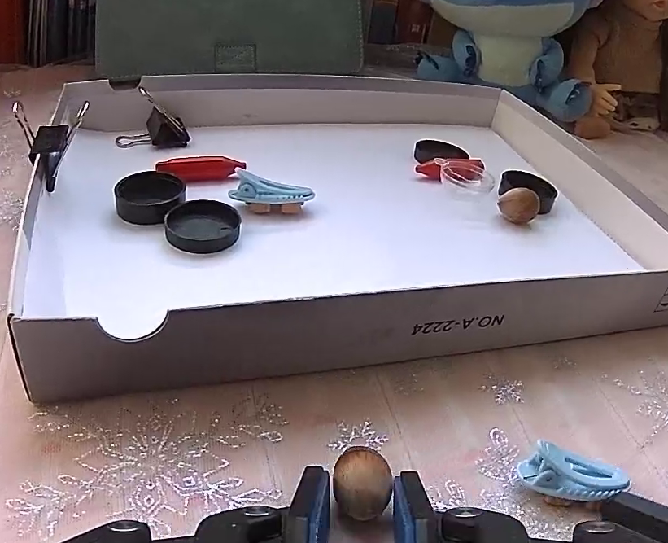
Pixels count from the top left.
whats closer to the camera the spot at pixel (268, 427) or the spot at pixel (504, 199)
The spot at pixel (268, 427).
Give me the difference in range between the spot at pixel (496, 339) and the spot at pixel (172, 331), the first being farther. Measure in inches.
Roughly 2 in.
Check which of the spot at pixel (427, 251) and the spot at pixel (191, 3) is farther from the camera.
The spot at pixel (191, 3).
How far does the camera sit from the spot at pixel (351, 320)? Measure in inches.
Roughly 8 in.
